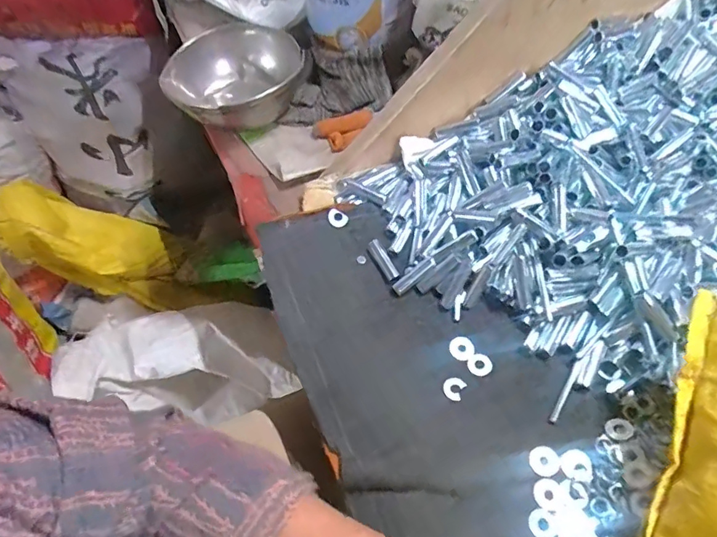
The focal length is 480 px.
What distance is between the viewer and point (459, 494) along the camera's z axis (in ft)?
1.080

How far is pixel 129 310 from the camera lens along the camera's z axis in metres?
0.956

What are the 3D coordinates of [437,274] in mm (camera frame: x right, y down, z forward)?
(69, 5, 417)

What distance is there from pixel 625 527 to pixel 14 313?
0.832 m

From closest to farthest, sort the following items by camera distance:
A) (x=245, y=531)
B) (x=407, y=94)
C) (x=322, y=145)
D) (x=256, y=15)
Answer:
(x=245, y=531)
(x=407, y=94)
(x=322, y=145)
(x=256, y=15)

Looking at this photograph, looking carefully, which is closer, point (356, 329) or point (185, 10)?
point (356, 329)

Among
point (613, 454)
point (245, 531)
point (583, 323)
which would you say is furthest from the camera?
point (583, 323)

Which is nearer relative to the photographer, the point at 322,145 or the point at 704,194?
the point at 704,194

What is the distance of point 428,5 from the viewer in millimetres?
495

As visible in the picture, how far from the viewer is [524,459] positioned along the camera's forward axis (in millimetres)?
346

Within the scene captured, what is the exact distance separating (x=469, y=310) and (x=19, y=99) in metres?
0.806

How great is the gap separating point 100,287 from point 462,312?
2.424 feet

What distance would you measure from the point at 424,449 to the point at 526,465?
76mm

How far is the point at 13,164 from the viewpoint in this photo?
0.824 metres

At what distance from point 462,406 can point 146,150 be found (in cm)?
76.8

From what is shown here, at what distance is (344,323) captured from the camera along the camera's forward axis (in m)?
0.399

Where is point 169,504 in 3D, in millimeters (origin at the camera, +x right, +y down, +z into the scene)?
(-103, 128, 259)

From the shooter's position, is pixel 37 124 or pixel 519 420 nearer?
pixel 519 420

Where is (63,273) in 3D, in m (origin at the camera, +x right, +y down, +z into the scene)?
(-0.528, 0.008, 0.850)

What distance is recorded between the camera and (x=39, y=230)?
80.8cm

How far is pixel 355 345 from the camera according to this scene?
389mm

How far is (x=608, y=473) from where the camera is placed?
1.104ft

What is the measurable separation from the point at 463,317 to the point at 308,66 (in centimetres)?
35.2
